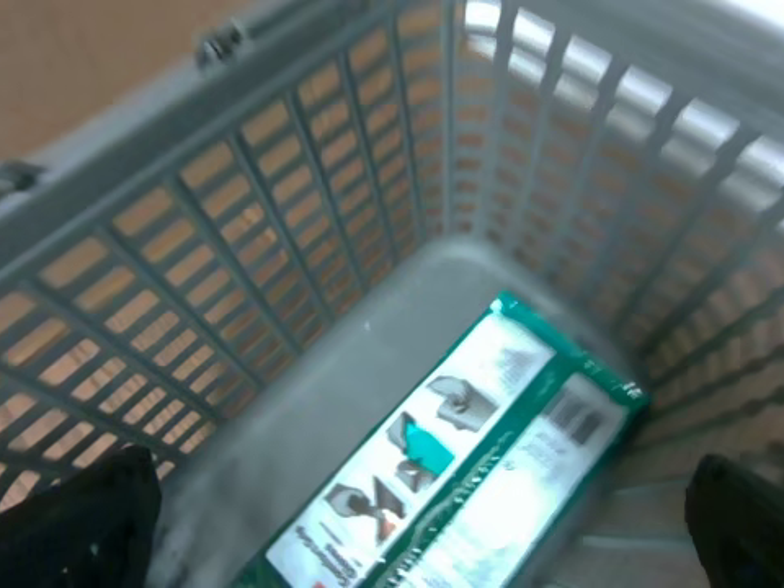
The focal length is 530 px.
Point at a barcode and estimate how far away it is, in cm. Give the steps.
Location: (569, 410)
Opposite edges: (554, 399), (593, 432)
Size in the image = sqrt((593 - 554)^2 + (432 - 399)^2) = 51 px
True size ≈ 3.5 cm
Distance from the camera = focal length * true size / size in the image = 530 * 3.5 / 51 = 36.4 cm
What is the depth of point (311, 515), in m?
0.362
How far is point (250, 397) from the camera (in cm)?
39.1
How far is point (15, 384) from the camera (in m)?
0.239
